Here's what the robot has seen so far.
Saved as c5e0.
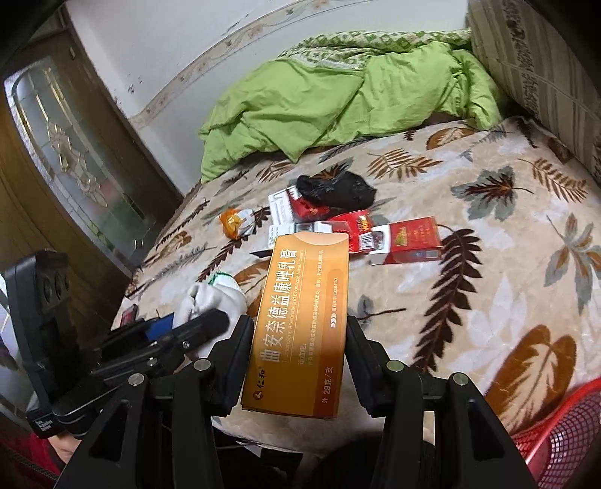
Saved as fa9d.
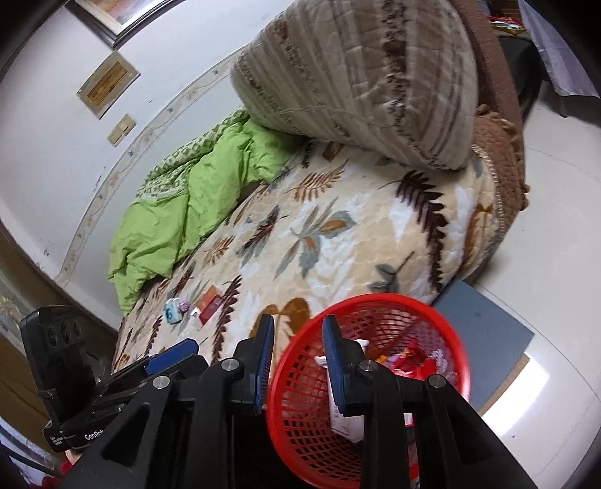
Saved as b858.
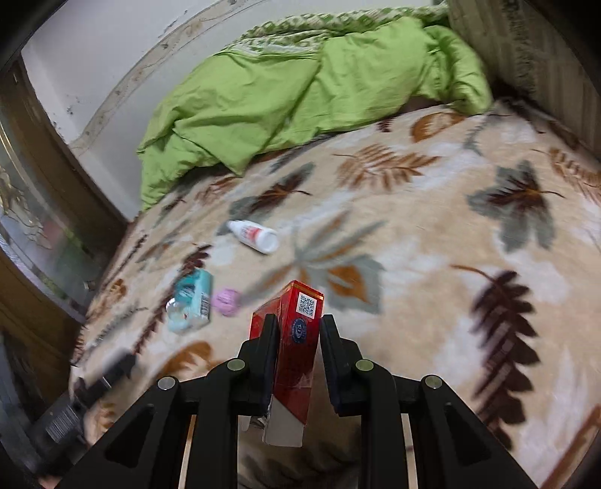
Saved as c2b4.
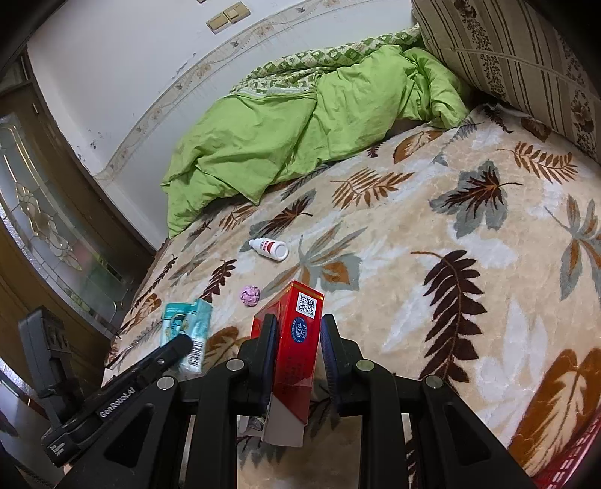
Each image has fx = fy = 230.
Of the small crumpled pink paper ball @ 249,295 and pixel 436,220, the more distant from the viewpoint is the small crumpled pink paper ball @ 249,295.
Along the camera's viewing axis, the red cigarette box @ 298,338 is 11.5 centimeters out.
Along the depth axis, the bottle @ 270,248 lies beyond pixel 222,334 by 4.8 centimeters.
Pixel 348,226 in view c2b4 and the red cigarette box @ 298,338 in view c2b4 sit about 25.2 centimeters from each other.
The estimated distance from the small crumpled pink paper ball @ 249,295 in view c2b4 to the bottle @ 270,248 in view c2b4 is 8.1 centimeters.
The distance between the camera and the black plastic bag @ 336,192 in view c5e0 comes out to 29.9 centimeters.
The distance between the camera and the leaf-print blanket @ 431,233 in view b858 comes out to 19.2 centimeters.
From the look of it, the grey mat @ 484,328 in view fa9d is 26.1 centimeters from the camera.
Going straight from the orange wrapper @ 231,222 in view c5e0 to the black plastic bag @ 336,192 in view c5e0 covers 21.4 centimeters.
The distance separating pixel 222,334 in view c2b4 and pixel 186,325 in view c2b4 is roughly 11.6 centimeters.
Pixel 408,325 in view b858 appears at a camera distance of 15.2 centimeters.
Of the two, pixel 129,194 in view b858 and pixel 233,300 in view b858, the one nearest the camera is pixel 233,300 in view b858.
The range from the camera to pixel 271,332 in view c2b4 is 10.5 centimeters.
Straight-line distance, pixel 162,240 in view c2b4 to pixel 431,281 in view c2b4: 134.7 centimeters.
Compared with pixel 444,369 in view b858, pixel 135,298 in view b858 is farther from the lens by 22.7 centimeters.
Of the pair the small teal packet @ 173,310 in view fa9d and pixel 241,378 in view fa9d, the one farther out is the small teal packet @ 173,310 in view fa9d.
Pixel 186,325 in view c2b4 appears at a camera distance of 19.8 centimeters.
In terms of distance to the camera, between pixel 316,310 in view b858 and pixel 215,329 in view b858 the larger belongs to pixel 215,329 in view b858.
